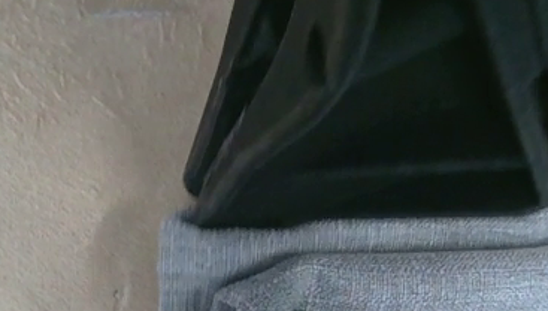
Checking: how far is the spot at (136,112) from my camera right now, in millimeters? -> 161 mm or so.
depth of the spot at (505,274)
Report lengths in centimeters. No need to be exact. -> Estimated at 18 cm.
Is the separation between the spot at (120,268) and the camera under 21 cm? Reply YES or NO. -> YES
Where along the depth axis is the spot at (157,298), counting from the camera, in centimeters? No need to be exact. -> 16 cm.
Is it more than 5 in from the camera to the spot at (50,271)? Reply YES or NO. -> YES
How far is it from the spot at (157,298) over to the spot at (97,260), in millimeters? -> The distance is about 18 mm.
